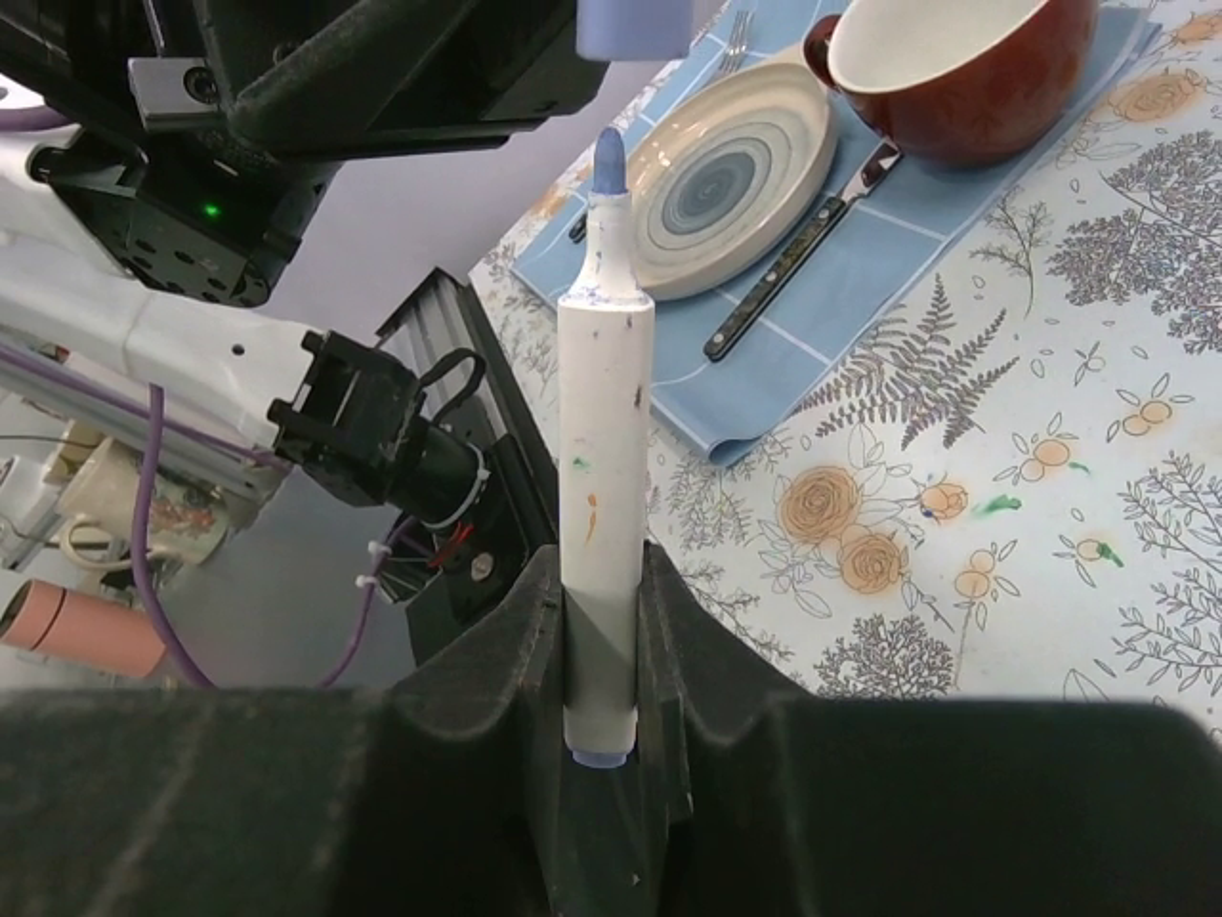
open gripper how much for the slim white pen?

12mm.

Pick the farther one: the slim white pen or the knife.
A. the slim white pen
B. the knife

B

